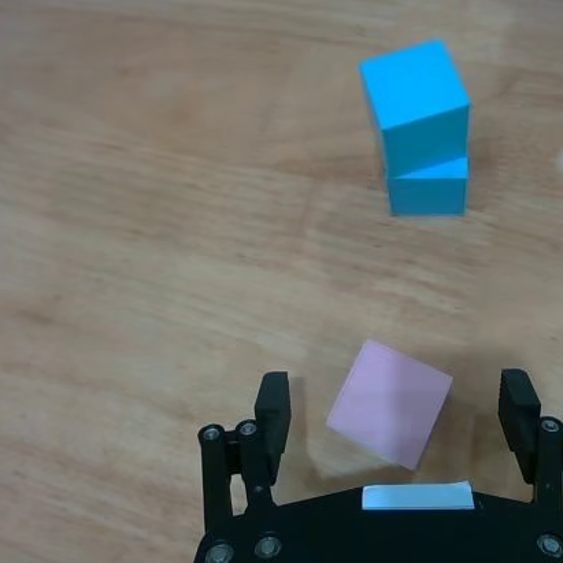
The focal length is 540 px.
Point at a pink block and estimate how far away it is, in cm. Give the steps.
Location: (391, 403)
Edges: (367, 450), (413, 358)
Apparent size = √((413 − 367)² + (450 − 358)²) = 103 px
Real size ≈ 3.1 cm
Distance = focal length × real size / apparent size = 540 × 3.1 / 103 = 16.3 cm
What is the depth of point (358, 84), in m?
0.256
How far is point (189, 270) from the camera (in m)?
0.228
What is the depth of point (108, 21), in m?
0.297
